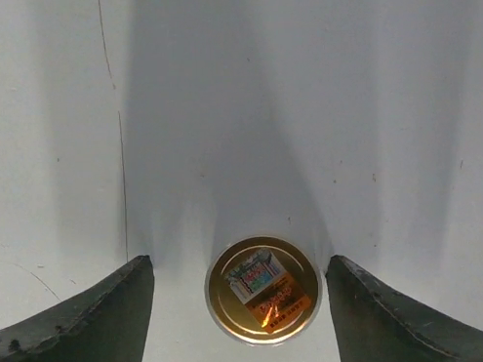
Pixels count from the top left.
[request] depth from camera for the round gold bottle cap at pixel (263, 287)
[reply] 139 millimeters
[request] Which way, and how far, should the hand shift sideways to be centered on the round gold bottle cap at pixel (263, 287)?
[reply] 8 millimeters right
